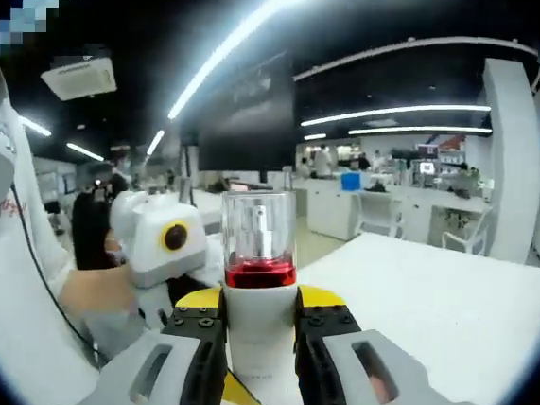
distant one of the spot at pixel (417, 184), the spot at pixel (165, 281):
the spot at pixel (417, 184)
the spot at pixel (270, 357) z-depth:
0.1 metres
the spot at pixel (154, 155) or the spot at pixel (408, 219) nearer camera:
the spot at pixel (408, 219)
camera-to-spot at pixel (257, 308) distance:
0.1 metres
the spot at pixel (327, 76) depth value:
3.0 metres
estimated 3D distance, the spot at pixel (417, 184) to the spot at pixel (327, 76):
3.3 metres
